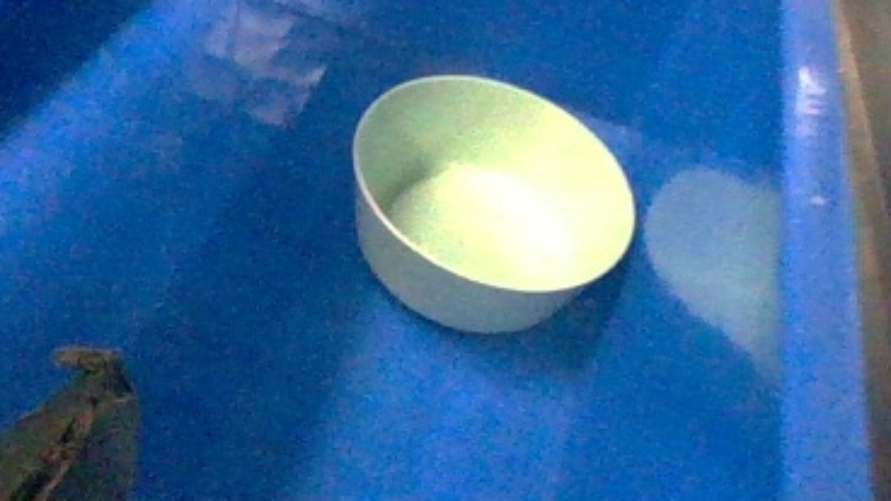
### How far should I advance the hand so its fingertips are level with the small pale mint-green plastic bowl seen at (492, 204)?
0.307 m

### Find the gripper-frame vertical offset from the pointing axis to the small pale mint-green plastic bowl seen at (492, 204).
0.167 m down

